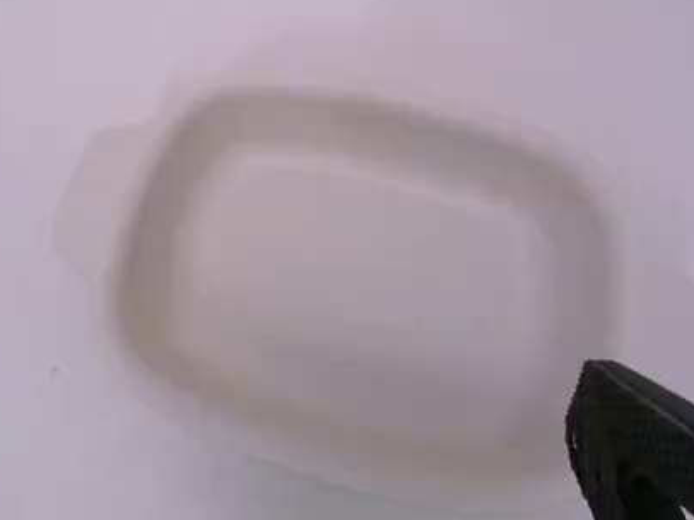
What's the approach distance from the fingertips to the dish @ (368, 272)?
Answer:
about 6.5 inches
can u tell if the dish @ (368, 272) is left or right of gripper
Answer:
right
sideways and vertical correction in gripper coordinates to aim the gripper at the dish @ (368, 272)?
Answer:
1.9 inches right / 3.7 inches down
